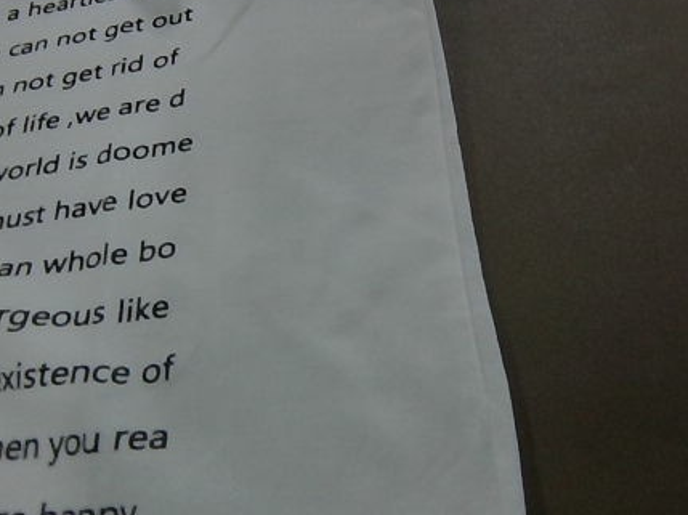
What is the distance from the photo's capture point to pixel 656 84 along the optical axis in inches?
10.19

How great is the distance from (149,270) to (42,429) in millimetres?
62

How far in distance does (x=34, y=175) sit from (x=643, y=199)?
229mm

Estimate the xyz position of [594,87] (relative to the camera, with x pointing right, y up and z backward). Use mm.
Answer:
(91, 62, -263)

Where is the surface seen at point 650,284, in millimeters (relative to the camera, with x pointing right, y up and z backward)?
(95, -8, -230)

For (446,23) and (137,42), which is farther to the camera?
(137,42)

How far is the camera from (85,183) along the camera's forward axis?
0.288 meters

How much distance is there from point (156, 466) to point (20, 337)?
69mm

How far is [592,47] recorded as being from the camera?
0.888 feet

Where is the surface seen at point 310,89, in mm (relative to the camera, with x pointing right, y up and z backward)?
(-13, 66, -286)

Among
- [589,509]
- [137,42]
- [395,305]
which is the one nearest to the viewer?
[589,509]

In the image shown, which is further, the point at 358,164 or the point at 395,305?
the point at 358,164

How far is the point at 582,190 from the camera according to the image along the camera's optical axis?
0.813ft

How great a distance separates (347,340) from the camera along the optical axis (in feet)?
0.788

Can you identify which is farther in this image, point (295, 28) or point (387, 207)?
point (295, 28)

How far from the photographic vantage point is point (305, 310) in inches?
9.76

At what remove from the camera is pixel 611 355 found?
224mm

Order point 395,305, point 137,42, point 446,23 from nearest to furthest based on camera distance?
point 395,305, point 446,23, point 137,42

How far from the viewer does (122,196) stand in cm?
28.2

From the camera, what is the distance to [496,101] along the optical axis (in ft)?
0.883

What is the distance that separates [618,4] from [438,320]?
14.4 cm

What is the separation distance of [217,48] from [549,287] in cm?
16.7

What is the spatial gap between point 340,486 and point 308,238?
0.083 meters
